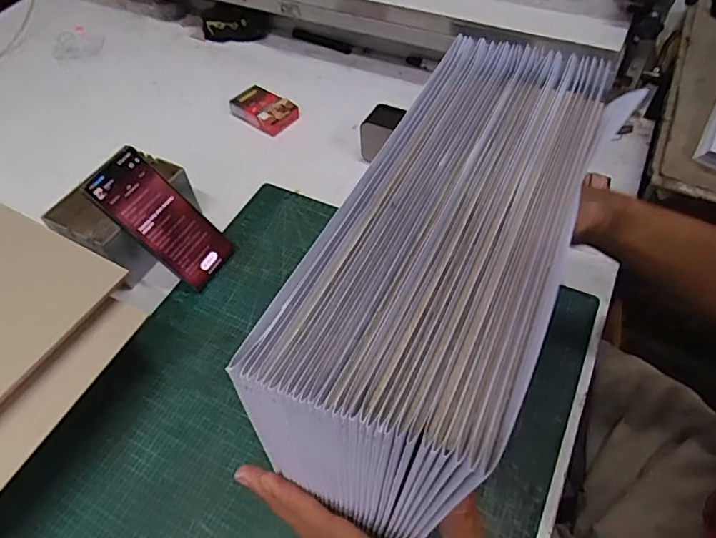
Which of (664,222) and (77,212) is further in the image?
(77,212)

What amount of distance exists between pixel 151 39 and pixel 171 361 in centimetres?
73.9

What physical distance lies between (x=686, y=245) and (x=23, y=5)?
49.67 inches

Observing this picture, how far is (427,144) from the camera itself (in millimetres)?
256

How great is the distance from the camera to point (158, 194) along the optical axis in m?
0.586

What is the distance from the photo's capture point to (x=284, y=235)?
0.646 m

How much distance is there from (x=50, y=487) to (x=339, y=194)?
0.458m

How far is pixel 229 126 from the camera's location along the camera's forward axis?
808 mm

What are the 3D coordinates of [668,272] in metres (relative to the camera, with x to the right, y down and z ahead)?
(0.259, 0.003, 0.428)

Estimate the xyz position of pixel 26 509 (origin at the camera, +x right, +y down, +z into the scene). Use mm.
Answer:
(-299, 216, 461)

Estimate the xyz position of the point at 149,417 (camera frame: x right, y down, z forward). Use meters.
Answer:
(-0.207, 0.148, 0.510)

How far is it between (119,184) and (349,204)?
424mm

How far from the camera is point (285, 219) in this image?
0.664m

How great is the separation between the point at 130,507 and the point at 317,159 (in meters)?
0.498

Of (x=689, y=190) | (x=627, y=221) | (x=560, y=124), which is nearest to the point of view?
(x=560, y=124)

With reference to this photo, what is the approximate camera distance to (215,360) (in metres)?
0.545

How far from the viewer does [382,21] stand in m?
0.794

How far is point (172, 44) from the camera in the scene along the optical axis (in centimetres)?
98.0

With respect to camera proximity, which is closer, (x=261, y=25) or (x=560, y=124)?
(x=560, y=124)

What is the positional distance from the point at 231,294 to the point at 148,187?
151mm

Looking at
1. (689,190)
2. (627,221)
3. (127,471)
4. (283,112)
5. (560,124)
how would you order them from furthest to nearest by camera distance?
(283,112) > (689,190) > (127,471) > (627,221) > (560,124)

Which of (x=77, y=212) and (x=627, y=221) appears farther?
(x=77, y=212)

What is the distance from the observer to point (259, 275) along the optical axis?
615mm
